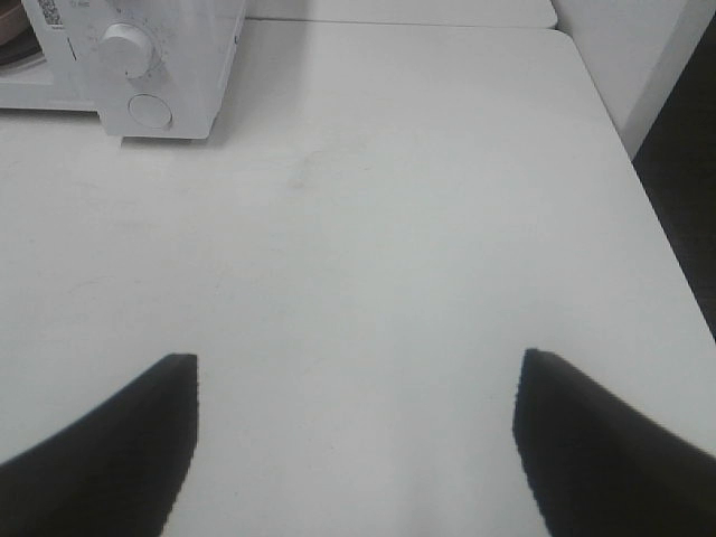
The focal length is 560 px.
The depth of the surface at (536, 184) is 0.514 m.
The surface at (262, 73) has a depth from the camera of 0.611 m.
The depth at the surface at (116, 496) is 0.081 m.
Measured in 3D, the distance from the surface at (262, 73) to the surface at (48, 149) is 0.226 m.
Out of the surface at (331, 66) and the surface at (48, 149), the one further from the camera is the surface at (331, 66).
